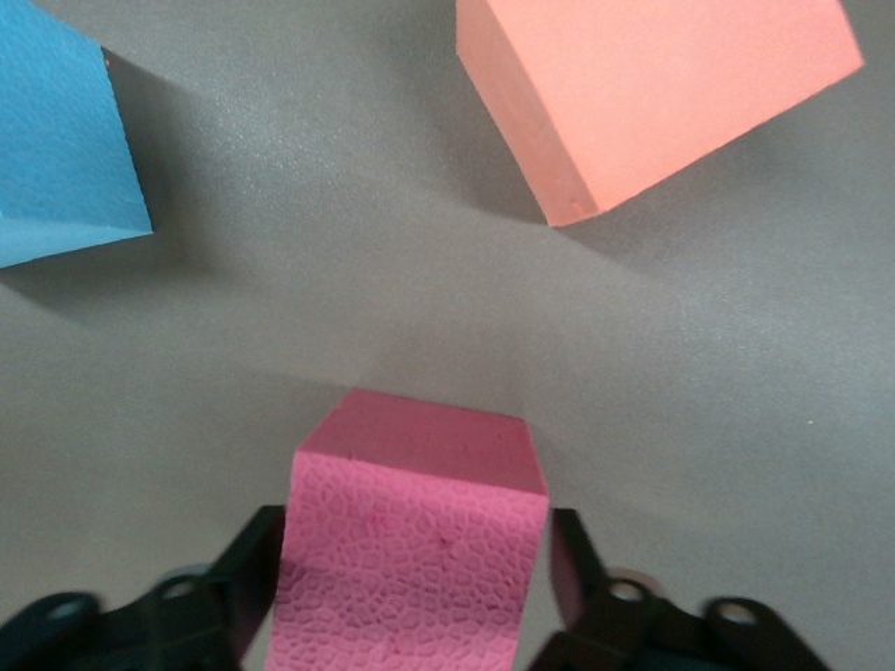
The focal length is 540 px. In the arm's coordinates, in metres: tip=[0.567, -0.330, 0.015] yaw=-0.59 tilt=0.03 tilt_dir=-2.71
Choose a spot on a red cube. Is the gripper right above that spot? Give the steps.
Red cube: pixel (413, 551)
Going straight down, the gripper lands at: (417, 546)
Offset right in the picture ≈ 0.003 m
Offset up in the picture ≈ 0.017 m
Picture right, in the arm's axes = (cos(yaw), sin(yaw)) = (cos(-0.59), sin(-0.59)) = (0.831, -0.556)
Picture up, in the arm's axes = (-sin(yaw), cos(yaw)) = (0.556, 0.831)
Move = offset right * picture right + offset up * picture up = 0.003 * (0.831, -0.556) + 0.017 * (0.556, 0.831) = (0.012, 0.012) m
New position = tip + move = (0.567, -0.330) + (0.012, 0.012) = (0.579, -0.318) m
Distance to move = sqrt(0.012^2 + 0.012^2) = 0.017 m
Lined up (within 0.02 m)? 0.017 < 0.02, so yes
